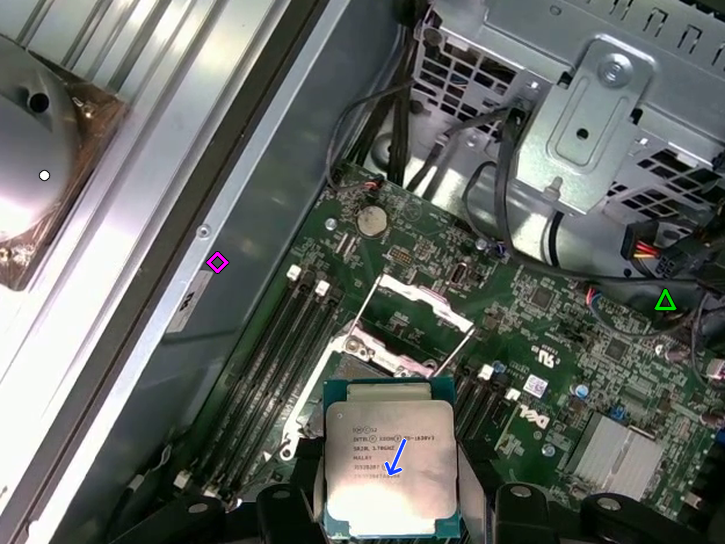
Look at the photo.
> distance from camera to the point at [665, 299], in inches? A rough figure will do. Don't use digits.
twelve inches
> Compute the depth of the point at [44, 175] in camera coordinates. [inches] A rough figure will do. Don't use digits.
twelve inches
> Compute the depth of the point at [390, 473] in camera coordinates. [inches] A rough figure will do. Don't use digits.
six inches
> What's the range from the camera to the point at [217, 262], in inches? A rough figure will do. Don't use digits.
eight inches
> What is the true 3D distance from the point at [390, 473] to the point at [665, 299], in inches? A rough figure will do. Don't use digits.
ten inches
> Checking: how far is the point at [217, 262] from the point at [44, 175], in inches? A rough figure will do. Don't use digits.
eight inches
